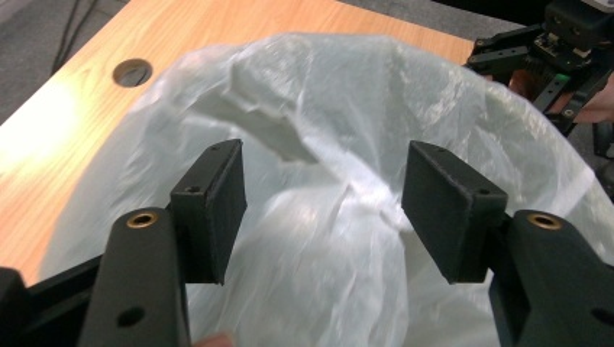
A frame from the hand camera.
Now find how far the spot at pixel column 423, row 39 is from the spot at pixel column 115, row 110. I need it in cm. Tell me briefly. Somewhere around 42.4 centimetres.
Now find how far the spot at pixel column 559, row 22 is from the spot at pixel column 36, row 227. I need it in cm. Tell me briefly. Somewhere around 50.5 centimetres.
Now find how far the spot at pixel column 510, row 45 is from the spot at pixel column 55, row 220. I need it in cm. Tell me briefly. Somewhere around 47.6 centimetres.
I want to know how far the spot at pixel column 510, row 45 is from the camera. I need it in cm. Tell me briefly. The camera is 29.9 centimetres from the spot at pixel column 510, row 45.
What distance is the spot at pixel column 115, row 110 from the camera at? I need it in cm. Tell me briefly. 37.1 centimetres from the camera.
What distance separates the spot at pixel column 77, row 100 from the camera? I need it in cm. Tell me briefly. 37.4 centimetres, roughly.
